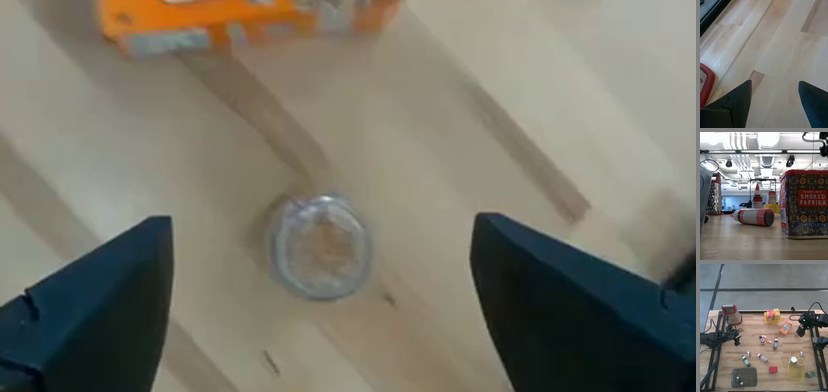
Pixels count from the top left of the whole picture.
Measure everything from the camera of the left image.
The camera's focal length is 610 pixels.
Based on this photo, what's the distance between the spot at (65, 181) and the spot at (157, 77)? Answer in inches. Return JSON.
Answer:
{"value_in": 2.4}
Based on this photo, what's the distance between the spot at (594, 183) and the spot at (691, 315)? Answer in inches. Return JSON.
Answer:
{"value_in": 9.3}
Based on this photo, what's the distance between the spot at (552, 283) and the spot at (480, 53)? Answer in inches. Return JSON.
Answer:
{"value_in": 8.6}
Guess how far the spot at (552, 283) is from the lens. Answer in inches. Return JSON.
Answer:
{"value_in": 3.4}
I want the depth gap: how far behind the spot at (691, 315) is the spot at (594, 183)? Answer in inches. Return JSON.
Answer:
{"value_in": 8.8}
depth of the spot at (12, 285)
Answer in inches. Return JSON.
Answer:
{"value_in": 10.2}
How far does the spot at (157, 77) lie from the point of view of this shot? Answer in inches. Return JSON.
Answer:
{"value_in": 10.5}
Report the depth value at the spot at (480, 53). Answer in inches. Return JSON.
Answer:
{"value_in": 11.3}
